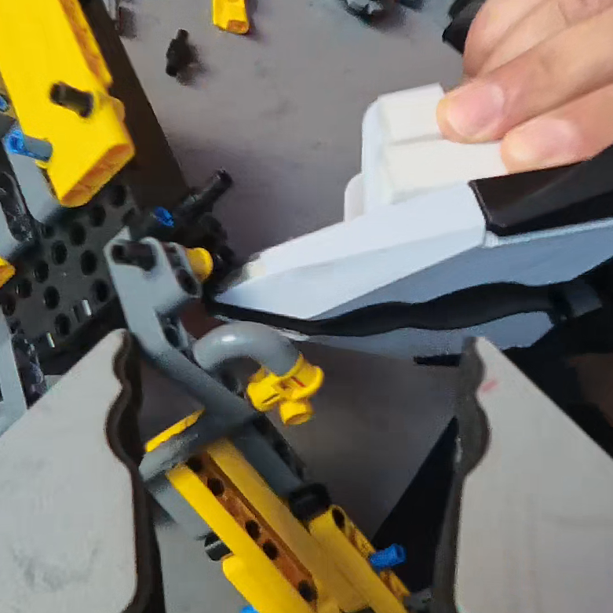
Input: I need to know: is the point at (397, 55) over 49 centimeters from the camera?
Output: no
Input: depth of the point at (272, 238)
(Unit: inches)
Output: 10.0 inches
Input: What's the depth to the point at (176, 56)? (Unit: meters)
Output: 0.261 meters
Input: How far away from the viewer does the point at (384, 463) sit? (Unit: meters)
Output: 0.231 meters
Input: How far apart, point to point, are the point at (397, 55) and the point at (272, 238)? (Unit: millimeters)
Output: 151 millimeters
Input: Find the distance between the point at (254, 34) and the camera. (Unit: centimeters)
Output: 29.9 centimeters
